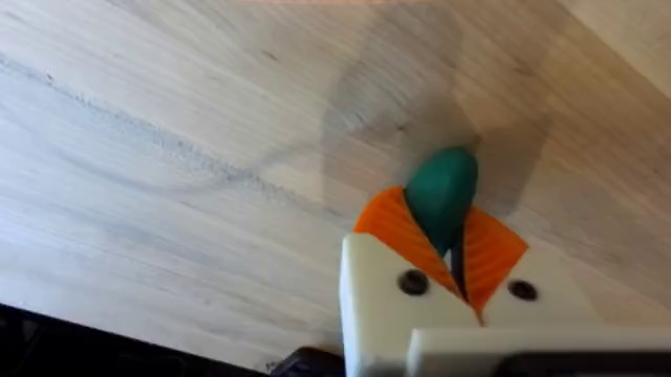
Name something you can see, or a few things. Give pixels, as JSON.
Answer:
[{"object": "dark green vegetable", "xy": [442, 194]}]

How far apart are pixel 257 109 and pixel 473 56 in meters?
0.096

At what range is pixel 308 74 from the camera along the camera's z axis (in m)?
0.164

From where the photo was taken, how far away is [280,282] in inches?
10.40

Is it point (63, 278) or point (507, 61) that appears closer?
point (507, 61)

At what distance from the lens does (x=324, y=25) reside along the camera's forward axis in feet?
0.493

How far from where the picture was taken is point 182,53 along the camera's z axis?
159 mm

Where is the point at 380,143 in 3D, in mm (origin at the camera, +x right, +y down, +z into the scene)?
(23, -24, 186)

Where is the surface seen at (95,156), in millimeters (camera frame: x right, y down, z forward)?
(-121, -18, 196)

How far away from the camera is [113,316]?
302 mm

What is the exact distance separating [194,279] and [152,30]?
0.168 m

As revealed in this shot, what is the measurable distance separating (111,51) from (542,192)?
217 millimetres

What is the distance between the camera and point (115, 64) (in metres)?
0.163

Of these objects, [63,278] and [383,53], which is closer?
[383,53]

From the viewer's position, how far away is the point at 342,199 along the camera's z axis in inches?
8.29

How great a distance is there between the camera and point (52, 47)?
0.521 feet

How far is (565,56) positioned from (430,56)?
0.055 meters

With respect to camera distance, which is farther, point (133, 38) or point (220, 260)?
point (220, 260)
